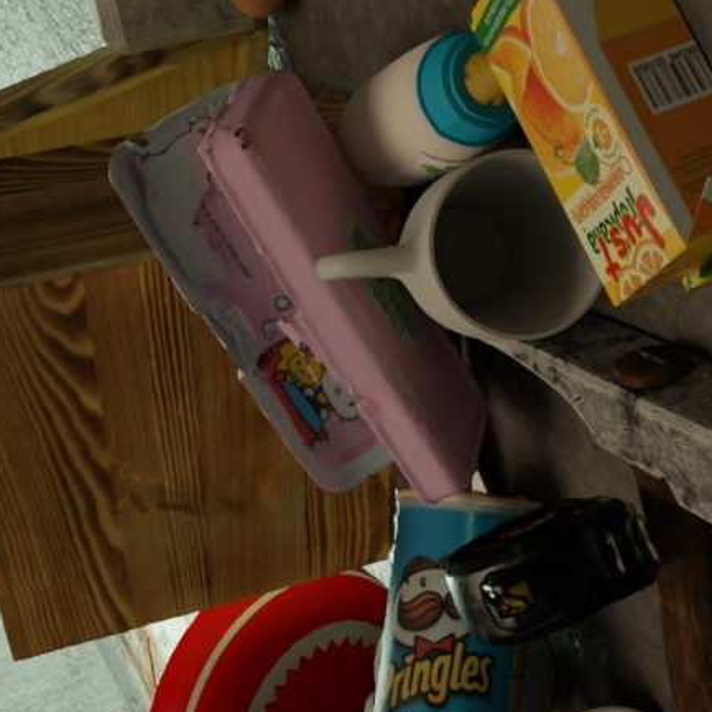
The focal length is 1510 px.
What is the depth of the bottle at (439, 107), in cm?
60.5
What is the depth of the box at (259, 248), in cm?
66.8
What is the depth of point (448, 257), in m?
0.56
